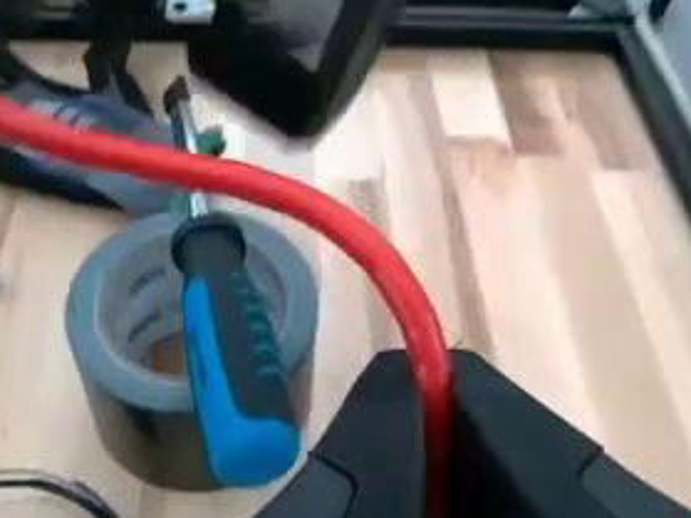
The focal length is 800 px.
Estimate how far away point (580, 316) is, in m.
0.440
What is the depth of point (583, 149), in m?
0.532
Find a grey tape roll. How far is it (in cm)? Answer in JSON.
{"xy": [125, 298], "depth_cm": 35.1}
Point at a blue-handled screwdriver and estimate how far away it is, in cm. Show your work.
Position in the image: (229, 328)
Opposite edges: (186, 347), (273, 328)
Apparent span = sqrt((273 - 186)^2 + (347 - 328)^2) = 89 px
Real span: about 3.2 cm
Distance from the camera = focal length * real span / apparent span = 800 * 3.2 / 89 = 28.8 cm
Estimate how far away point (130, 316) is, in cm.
35.6
